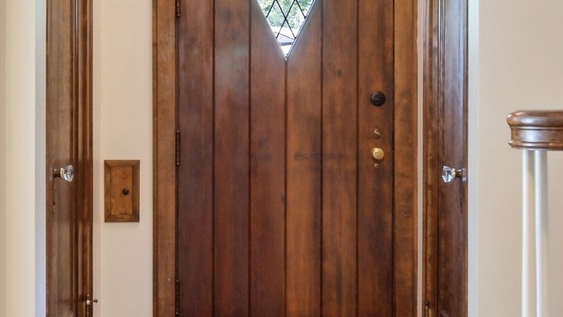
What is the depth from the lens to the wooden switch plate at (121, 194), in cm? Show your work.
Opposite edges: (121, 160), (121, 222)
Actual size across the view ~ 26.3 cm
Size in pixels = 222 - 160 = 62 px
Focal length ~ 950 px
Distance = focal length * actual size / size in pixels = 950 * 26.3 / 62 = 403.0 cm
